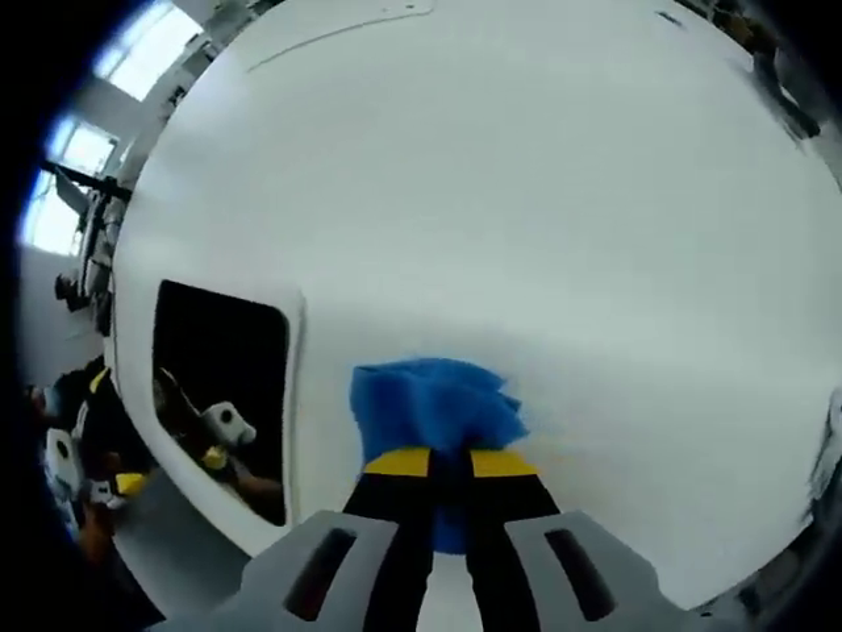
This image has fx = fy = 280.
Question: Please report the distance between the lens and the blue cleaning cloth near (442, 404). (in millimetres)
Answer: ~102mm

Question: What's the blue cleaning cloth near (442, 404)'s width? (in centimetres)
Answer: ~3.9cm

